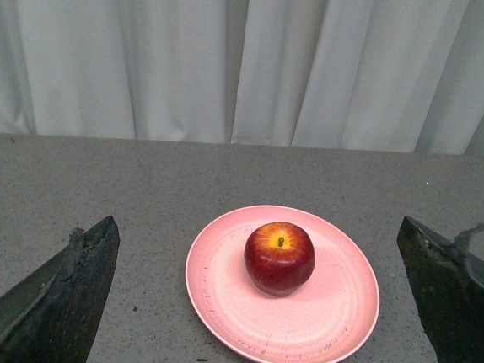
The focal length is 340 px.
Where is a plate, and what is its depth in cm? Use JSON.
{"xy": [319, 324], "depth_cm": 36.7}
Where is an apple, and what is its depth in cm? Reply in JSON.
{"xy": [279, 249], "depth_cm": 36.6}
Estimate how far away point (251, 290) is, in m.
0.398
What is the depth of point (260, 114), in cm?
67.4
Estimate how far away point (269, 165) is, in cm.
64.3
